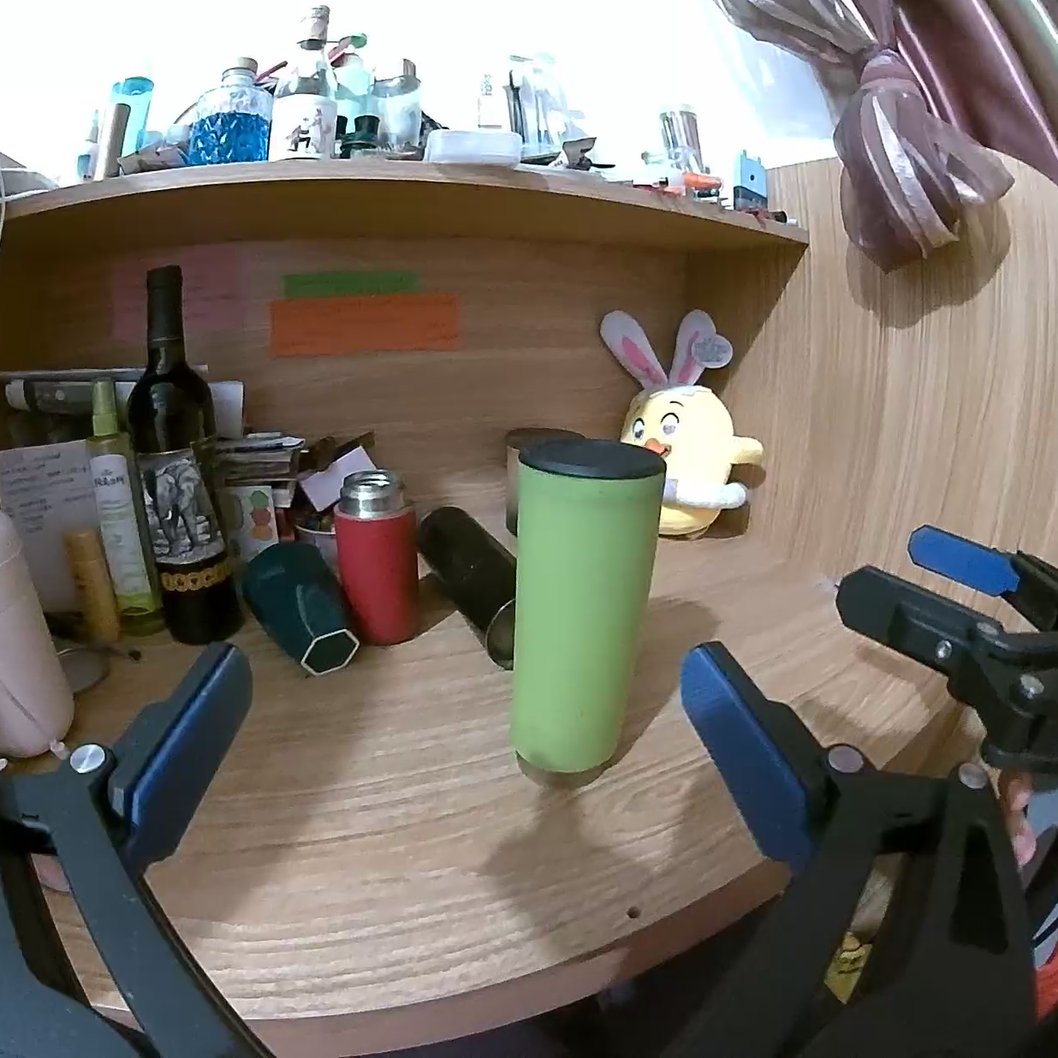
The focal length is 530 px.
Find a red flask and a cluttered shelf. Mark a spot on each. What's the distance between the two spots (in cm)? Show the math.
Red flask: at (378, 558), depth ≈ 37.1 cm
Cluttered shelf: at (383, 194), depth ≈ 34.5 cm
Difference across the image ≈ 27.1 cm
Depth difference = 37.1 − 34.5 = 2.6 cm
Straight-line distance = √(difference across the image² + depth difference²) = √(27.1² + 2.6²) = 27.2 cm
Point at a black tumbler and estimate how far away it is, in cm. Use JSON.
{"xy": [472, 575], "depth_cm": 39.6}
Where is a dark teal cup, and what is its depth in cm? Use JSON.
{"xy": [297, 614], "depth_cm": 34.8}
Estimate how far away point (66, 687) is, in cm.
26.4
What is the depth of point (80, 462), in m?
0.34
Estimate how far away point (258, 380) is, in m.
0.52
